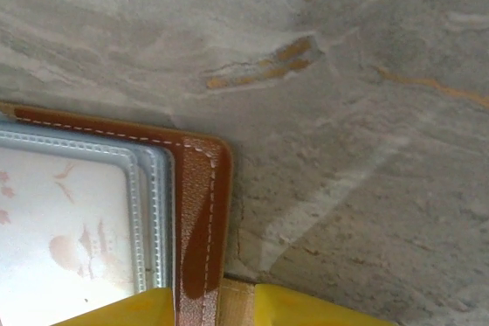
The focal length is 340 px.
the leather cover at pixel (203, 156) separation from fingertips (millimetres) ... 42
